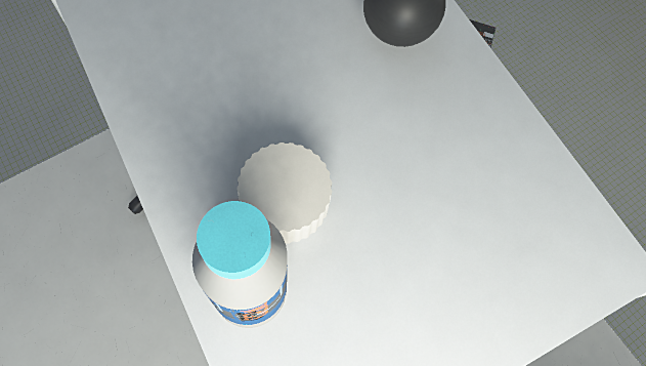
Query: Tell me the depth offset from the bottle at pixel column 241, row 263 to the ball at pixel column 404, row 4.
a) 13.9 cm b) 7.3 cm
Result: a)
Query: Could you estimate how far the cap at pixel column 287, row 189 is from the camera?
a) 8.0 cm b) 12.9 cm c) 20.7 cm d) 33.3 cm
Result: d)
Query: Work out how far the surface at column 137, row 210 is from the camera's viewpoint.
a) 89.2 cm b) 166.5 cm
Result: a)
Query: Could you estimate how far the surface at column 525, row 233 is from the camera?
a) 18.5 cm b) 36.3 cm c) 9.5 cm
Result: b)
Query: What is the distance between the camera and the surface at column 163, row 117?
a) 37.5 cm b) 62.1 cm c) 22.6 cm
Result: a)
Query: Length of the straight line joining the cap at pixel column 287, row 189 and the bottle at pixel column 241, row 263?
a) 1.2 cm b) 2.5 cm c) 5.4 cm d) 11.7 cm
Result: d)
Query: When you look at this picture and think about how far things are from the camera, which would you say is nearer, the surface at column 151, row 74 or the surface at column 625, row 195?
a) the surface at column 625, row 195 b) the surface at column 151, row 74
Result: b)
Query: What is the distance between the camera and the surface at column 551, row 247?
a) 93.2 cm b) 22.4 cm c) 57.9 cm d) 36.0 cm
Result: d)
